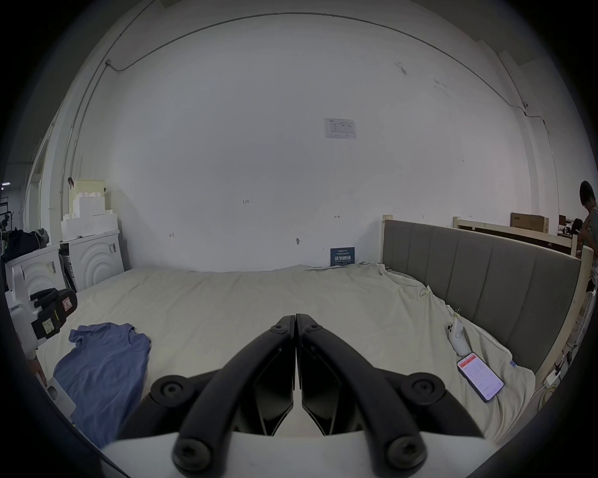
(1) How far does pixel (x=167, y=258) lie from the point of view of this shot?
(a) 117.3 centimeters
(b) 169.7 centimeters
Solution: a
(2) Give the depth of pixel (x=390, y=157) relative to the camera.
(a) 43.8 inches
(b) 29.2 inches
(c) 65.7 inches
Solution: a
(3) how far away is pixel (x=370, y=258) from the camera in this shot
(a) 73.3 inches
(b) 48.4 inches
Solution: b
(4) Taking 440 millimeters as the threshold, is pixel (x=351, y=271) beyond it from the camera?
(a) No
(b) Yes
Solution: b
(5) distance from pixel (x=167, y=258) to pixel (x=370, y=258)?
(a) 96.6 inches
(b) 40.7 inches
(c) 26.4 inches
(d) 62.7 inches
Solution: d
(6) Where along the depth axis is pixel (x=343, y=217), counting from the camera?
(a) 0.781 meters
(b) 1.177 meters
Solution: b
